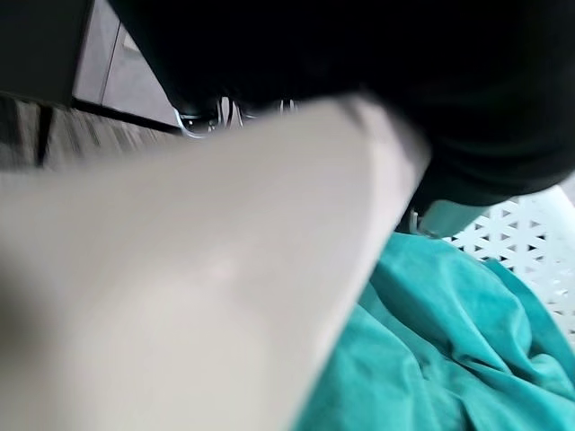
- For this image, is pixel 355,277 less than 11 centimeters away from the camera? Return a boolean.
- True
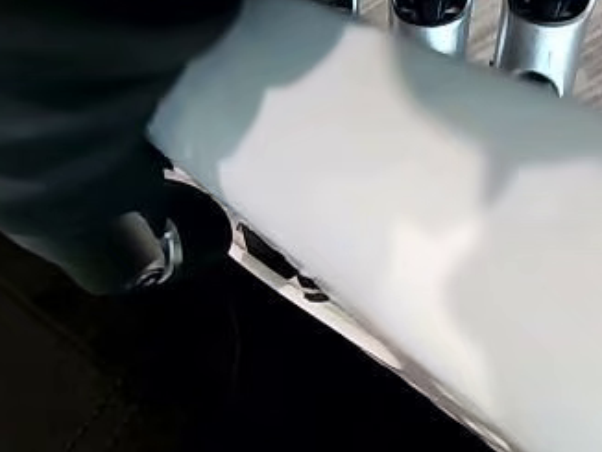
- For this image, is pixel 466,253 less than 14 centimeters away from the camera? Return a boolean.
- True
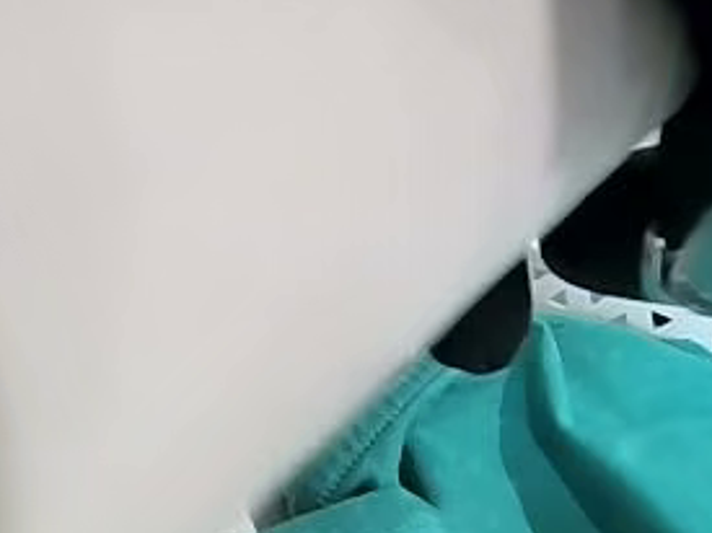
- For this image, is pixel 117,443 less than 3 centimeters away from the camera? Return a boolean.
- False
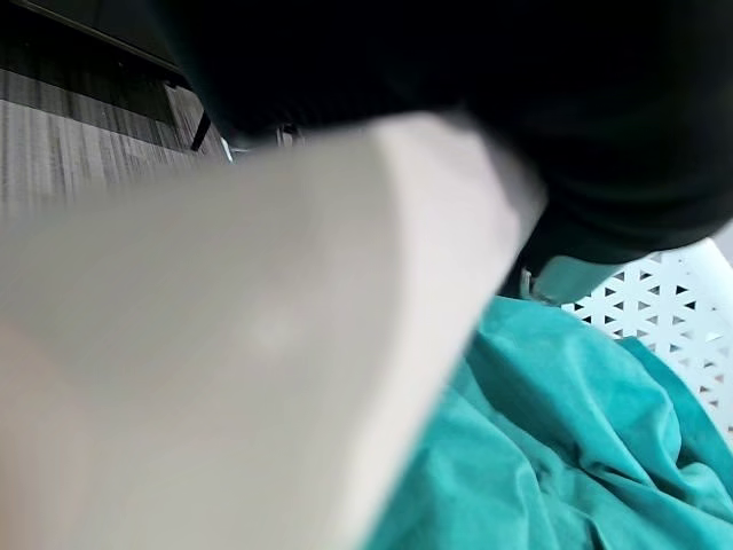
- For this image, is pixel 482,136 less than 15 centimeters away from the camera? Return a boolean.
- True
